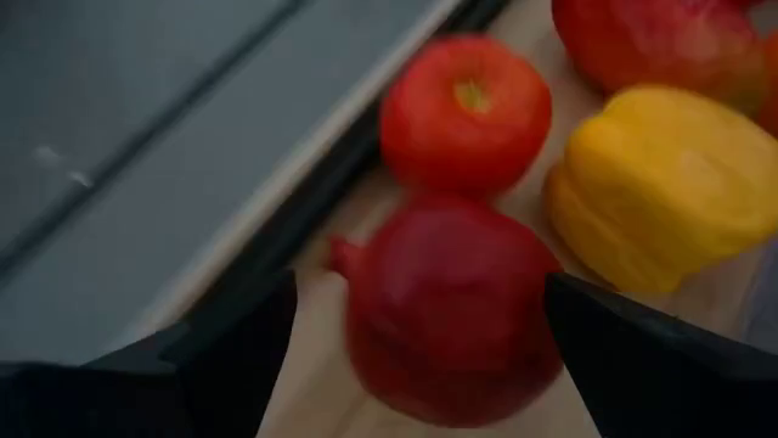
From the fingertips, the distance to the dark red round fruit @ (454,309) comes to 0.9 cm.
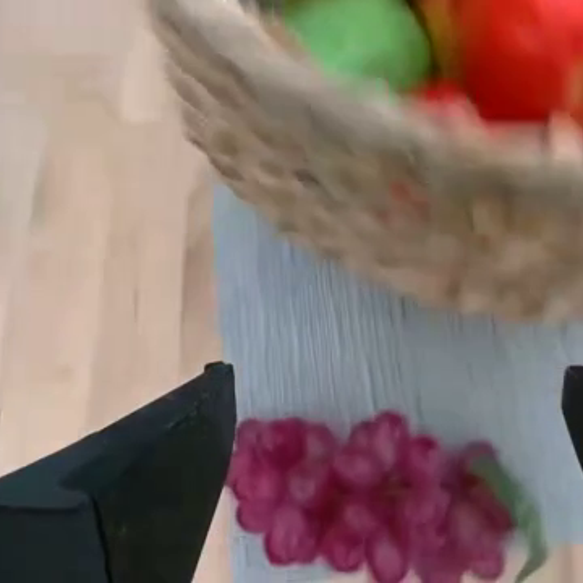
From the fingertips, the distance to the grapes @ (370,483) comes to 11.6 cm.
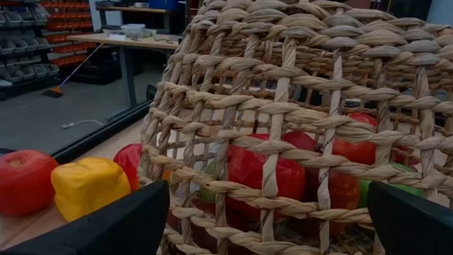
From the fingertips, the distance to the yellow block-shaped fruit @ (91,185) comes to 26.5 cm.
